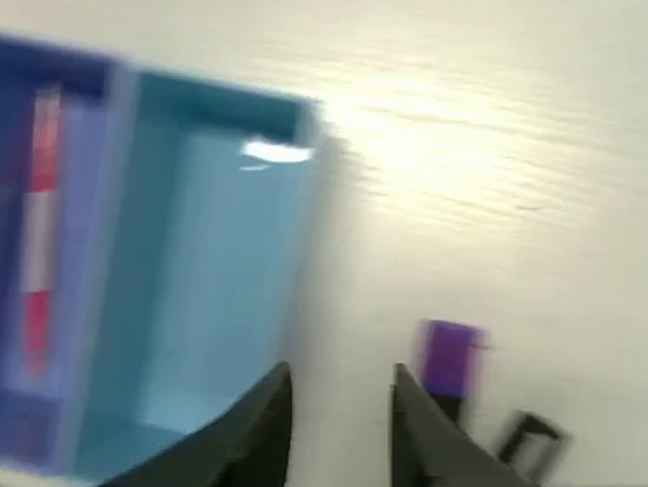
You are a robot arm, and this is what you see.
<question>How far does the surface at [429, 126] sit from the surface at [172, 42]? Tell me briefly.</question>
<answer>distance from the surface at [172, 42] to the surface at [429, 126] is roughly 13.1cm</answer>
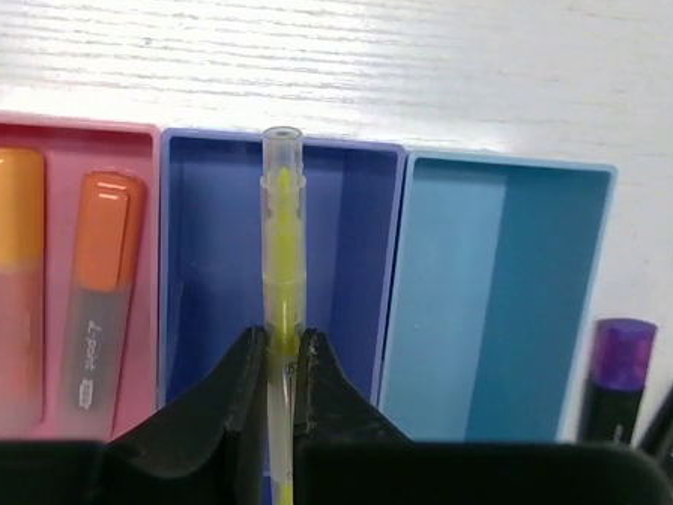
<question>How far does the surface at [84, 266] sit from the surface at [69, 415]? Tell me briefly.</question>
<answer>distance from the surface at [69, 415] to the surface at [84, 266] is roughly 6.7cm</answer>
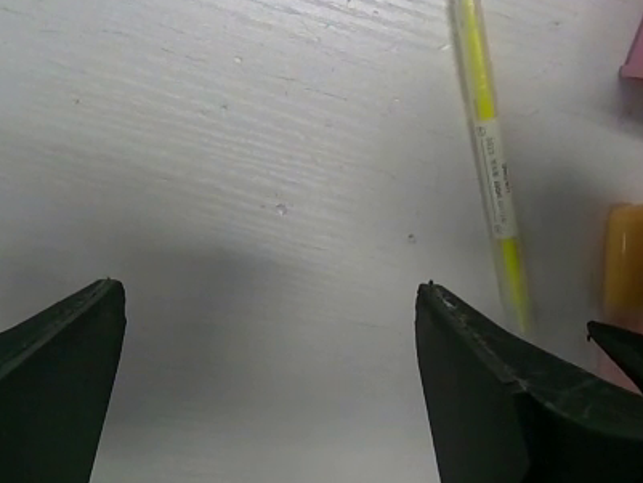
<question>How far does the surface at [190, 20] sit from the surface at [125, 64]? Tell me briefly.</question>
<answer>distance from the surface at [125, 64] to the surface at [190, 20] is roughly 2.7cm</answer>
